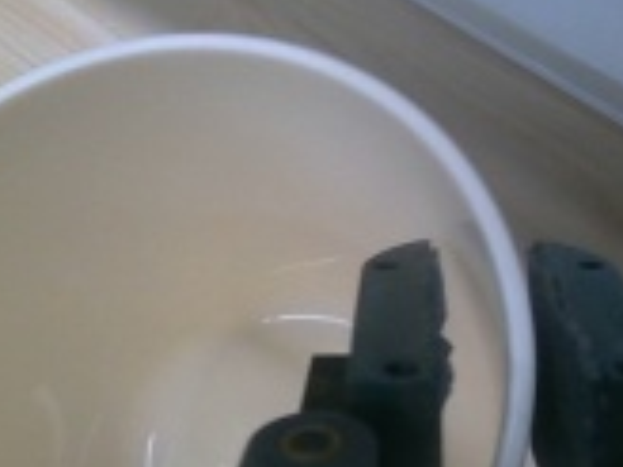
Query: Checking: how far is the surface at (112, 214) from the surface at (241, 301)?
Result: 3.4cm
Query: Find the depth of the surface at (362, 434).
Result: 7.1cm
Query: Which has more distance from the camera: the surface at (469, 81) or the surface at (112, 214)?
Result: the surface at (469, 81)
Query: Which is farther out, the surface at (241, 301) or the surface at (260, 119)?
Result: the surface at (241, 301)
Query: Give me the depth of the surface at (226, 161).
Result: 15.7cm
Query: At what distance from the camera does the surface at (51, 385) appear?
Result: 16.7cm
